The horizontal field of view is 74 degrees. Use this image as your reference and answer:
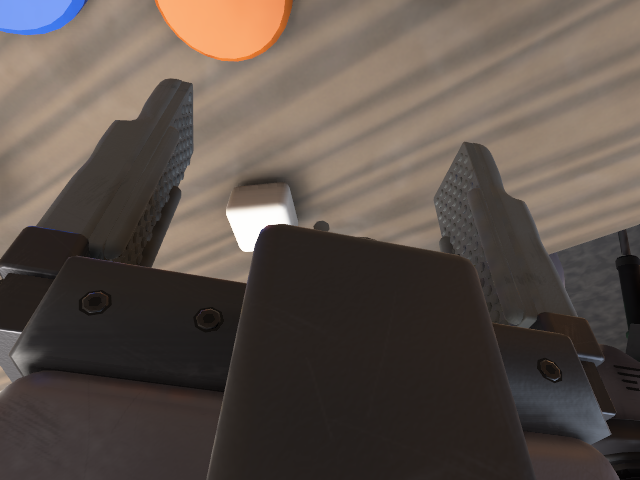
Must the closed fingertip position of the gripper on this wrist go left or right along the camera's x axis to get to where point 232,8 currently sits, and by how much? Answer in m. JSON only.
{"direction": "left", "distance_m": 0.043}

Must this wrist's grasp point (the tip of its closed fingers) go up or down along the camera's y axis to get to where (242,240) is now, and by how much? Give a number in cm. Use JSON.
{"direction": "down", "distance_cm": 3.5}

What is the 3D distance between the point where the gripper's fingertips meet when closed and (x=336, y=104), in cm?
9.6

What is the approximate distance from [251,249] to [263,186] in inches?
1.72

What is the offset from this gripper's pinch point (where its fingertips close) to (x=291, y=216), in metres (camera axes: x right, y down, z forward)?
(-0.020, 0.019, 0.120)

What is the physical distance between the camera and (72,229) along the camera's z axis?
0.087 metres

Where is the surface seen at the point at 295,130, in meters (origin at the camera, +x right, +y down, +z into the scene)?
(-0.015, -0.066, 0.252)

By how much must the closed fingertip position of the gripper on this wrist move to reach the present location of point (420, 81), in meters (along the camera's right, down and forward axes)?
(0.053, -0.052, 0.074)

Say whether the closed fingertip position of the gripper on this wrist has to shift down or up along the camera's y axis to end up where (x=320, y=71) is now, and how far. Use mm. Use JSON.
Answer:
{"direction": "up", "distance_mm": 56}

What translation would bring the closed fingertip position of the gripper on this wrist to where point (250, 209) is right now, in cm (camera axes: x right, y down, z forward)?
(-4.5, 1.5, 10.8)

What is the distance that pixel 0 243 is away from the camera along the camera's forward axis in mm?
332

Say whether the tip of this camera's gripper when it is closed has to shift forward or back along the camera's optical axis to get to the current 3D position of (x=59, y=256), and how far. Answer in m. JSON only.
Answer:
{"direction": "back", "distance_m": 0.074}

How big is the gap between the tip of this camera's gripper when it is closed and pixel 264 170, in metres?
0.125

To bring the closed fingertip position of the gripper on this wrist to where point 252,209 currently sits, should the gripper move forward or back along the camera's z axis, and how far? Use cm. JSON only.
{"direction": "forward", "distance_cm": 10.8}

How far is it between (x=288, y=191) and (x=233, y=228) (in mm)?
43

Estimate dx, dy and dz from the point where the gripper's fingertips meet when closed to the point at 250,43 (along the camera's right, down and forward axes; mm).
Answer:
(-36, -62, 53)

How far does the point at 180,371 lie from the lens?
6.2 centimetres

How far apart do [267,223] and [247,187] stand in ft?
0.096

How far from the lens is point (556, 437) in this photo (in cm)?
6.9

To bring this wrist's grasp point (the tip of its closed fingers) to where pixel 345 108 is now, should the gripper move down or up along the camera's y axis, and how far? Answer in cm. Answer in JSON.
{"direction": "up", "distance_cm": 4.1}
